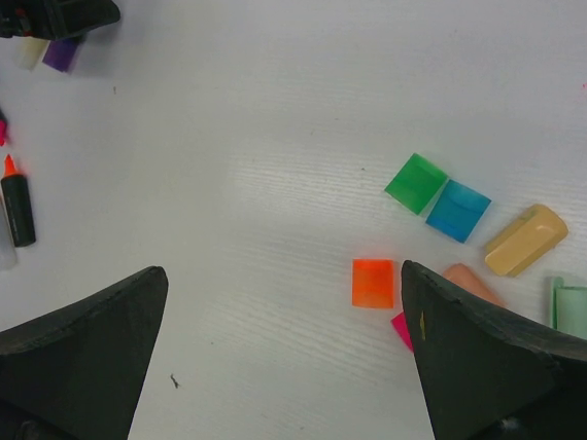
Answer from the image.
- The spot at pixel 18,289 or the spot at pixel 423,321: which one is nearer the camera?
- the spot at pixel 423,321
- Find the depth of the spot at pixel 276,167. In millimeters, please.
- roughly 301 millimeters
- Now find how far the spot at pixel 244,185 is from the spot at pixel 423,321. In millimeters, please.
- roughly 213 millimeters
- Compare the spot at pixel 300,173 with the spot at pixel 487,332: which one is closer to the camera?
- the spot at pixel 487,332
